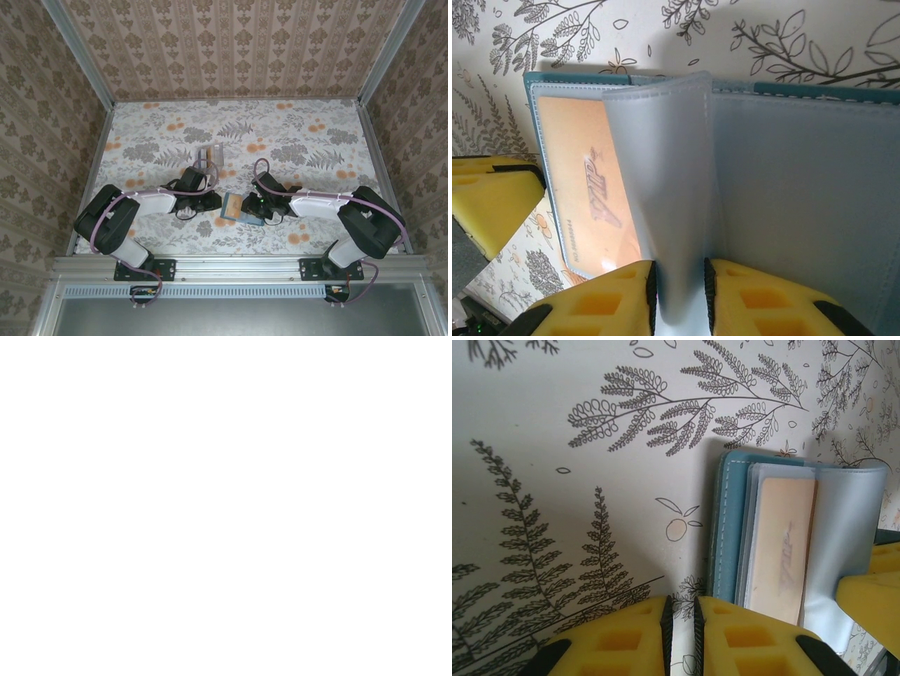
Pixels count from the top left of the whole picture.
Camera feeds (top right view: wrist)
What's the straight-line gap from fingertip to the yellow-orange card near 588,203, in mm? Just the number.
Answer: 50
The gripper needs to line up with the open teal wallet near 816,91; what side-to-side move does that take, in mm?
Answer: right: 32
